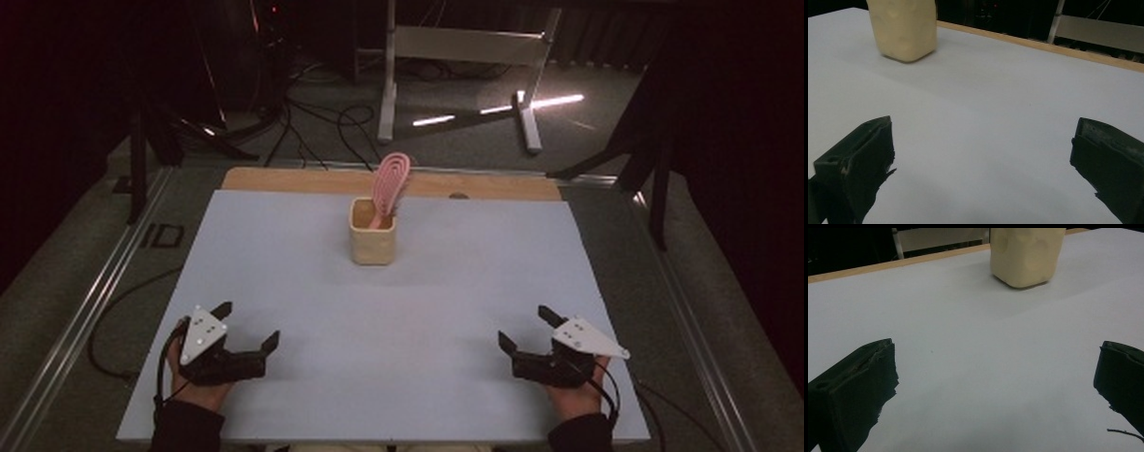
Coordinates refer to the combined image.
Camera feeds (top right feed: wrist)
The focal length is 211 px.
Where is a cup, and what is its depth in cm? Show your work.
Location: (903, 29)
Opposite edges: (873, 31), (936, 31)
Size in the image = 936 − 873 = 63 px
Actual size ≈ 9.8 cm
Depth = focal length × actual size ÷ size in the image = 211 × 9.8 ÷ 63 = 32.8 cm
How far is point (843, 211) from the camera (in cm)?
6.2
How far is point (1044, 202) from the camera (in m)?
0.16
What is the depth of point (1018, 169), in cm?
18.6
